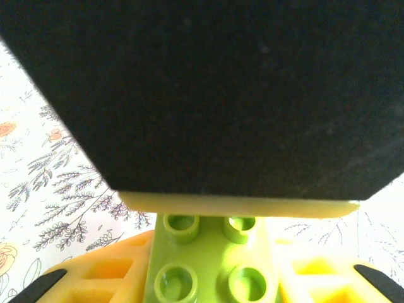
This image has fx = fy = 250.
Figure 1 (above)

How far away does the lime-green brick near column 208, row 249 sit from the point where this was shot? Approx. 6.3 centimetres.
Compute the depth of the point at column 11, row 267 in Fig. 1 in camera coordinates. Approx. 16.2 centimetres.
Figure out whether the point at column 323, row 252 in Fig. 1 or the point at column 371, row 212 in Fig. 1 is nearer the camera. The point at column 323, row 252 in Fig. 1.
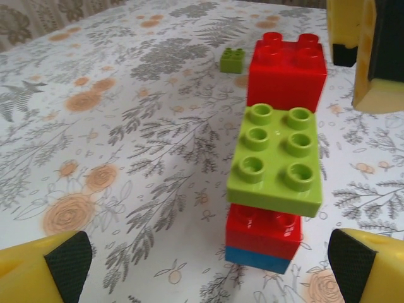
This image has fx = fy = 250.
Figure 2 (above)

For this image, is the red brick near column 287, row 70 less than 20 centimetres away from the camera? Yes.
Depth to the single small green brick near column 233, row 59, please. Approx. 33.8 centimetres.
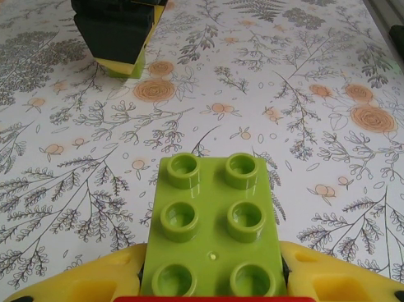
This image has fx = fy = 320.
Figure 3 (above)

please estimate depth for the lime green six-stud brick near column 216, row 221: Approx. 8.1 centimetres.
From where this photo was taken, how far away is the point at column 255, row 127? Approx. 27.2 centimetres.
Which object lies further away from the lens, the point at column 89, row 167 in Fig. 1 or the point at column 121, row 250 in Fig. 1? The point at column 89, row 167 in Fig. 1.
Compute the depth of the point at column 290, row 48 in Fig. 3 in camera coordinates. Approx. 37.6 centimetres.
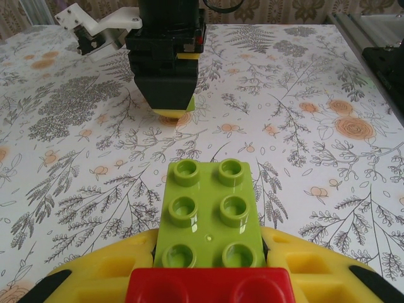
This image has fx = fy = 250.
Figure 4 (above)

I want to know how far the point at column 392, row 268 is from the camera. Approx. 16.3 centimetres.
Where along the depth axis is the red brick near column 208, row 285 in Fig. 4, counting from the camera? Approx. 5.5 centimetres.
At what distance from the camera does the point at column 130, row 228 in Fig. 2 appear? Approx. 19.0 centimetres.
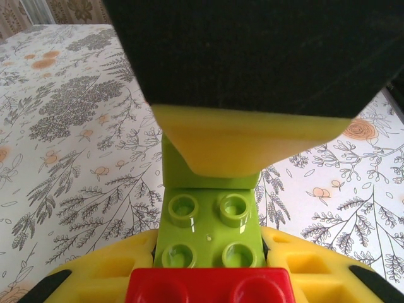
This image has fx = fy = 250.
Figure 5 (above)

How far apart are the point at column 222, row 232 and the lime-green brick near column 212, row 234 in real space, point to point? Approx. 0.3 centimetres.
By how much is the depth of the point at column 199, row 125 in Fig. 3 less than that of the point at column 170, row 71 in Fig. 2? 9.2 centimetres.
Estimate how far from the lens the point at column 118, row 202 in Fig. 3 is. Approx. 21.3 centimetres.
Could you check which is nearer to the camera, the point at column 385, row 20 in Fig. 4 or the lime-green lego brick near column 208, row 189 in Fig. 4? The lime-green lego brick near column 208, row 189 in Fig. 4.
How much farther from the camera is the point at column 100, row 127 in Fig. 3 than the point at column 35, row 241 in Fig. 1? 9.0 centimetres.
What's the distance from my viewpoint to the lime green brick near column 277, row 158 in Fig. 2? Approx. 9.0 centimetres.
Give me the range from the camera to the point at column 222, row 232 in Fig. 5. Approx. 7.5 centimetres.
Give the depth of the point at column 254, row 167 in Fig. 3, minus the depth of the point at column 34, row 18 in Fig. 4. -54.5 centimetres.
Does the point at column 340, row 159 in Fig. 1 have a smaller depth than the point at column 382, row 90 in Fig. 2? Yes.
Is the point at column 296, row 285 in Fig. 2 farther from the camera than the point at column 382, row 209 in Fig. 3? No.
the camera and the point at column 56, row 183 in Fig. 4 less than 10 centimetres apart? No.
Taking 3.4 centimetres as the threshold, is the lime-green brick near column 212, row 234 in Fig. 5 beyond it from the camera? Yes.
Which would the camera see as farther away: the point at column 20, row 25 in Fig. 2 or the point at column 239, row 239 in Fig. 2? The point at column 20, row 25 in Fig. 2.
